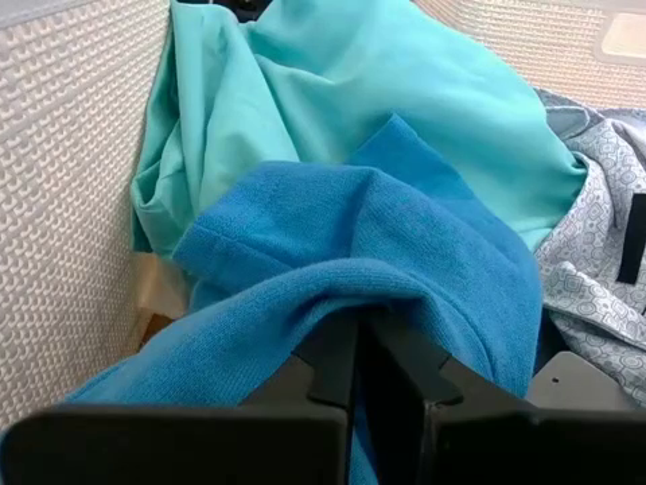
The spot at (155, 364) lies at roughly 8.9 cm from the camera.
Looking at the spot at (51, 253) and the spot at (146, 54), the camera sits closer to the spot at (51, 253).
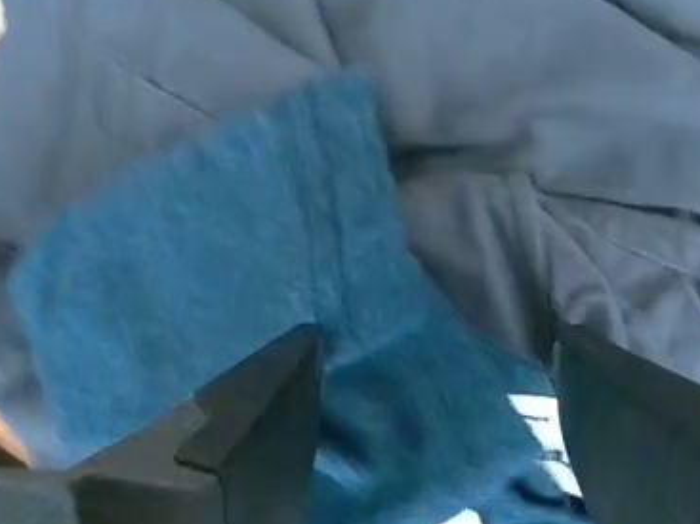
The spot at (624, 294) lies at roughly 18.8 cm from the camera.
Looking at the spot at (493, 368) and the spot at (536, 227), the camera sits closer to the spot at (493, 368).
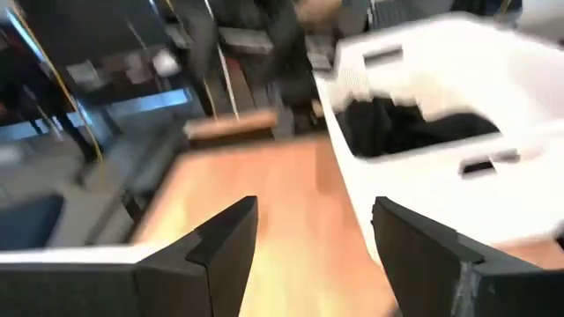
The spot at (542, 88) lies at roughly 38.1 cm from the camera.
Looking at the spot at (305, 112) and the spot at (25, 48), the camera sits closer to the spot at (305, 112).
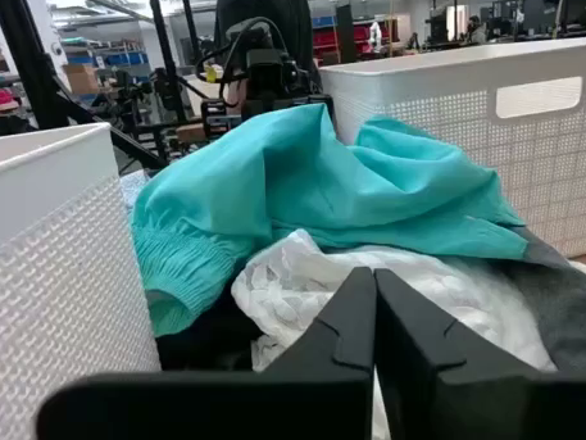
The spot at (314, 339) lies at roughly 6.7 cm from the camera.
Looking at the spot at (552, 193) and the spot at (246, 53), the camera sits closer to the spot at (552, 193).
